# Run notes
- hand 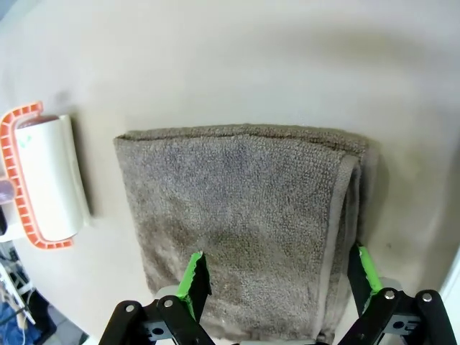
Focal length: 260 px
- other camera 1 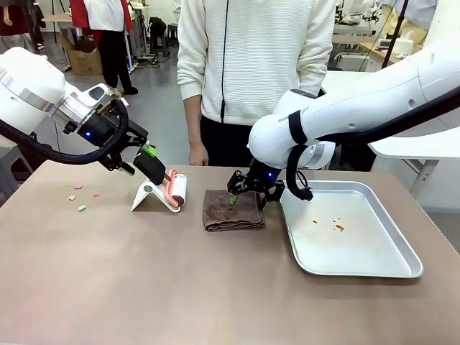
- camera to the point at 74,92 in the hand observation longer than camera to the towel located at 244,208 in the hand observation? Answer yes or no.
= yes
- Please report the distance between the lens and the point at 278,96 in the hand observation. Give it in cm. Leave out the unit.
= 12.8
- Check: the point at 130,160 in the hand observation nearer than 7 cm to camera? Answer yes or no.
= no
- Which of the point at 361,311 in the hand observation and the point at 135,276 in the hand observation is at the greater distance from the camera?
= point at 135,276 in the hand observation
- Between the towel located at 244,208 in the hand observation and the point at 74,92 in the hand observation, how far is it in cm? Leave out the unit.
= 17.9
